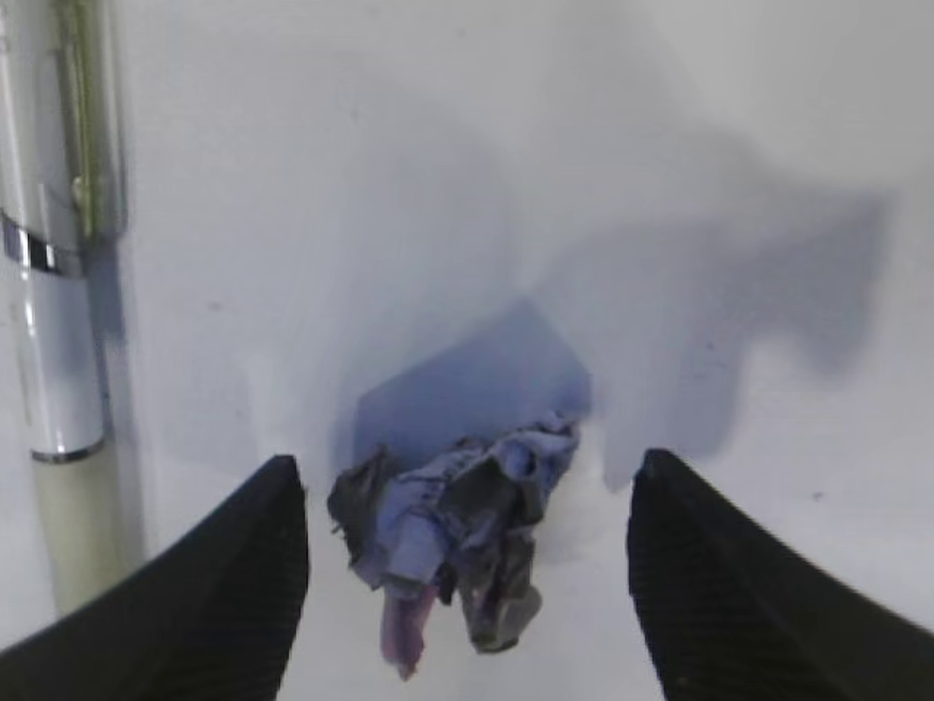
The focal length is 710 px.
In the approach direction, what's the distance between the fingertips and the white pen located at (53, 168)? Roughly 1.5 cm ahead of the tips.
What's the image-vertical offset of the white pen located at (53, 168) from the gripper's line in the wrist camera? Offset is 4.8 cm up.
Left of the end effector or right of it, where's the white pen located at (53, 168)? Left, I think.
